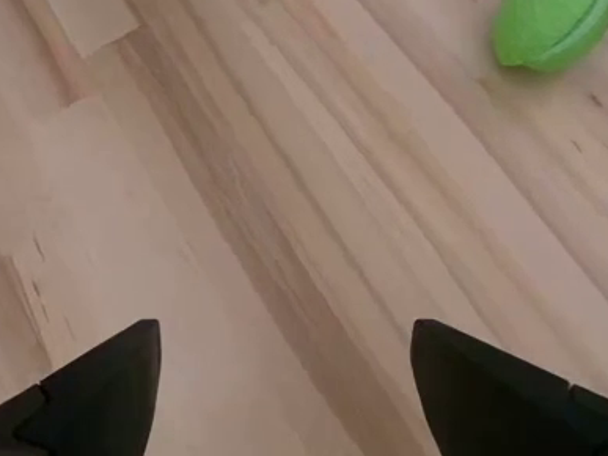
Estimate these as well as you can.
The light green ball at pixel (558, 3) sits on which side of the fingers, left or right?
Right, that's it.

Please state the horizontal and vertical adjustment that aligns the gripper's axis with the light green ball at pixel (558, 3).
You'd move 14.4 cm right and 8.3 cm up.

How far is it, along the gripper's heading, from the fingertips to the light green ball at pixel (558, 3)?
Around 18.2 cm forward.

